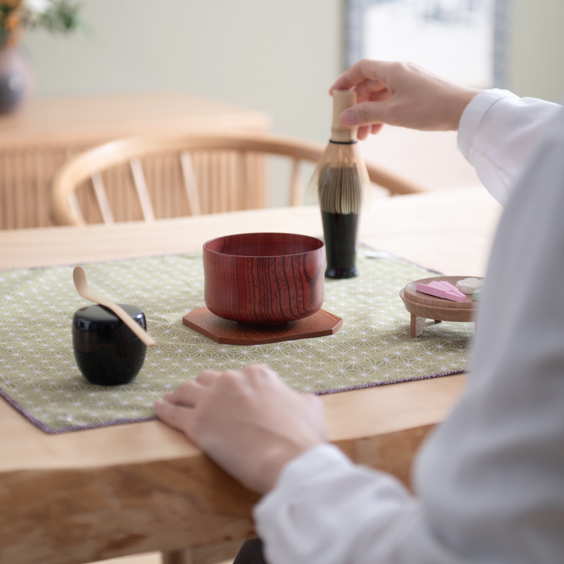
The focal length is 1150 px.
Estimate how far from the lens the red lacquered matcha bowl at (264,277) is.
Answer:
Approx. 109.1 centimetres
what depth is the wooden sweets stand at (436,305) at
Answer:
Approx. 110.2 centimetres
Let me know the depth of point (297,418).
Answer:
Approx. 89.9 centimetres
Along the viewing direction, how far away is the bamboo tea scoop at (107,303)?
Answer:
Approx. 102.5 centimetres
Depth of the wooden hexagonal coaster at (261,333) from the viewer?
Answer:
Approx. 111.9 centimetres
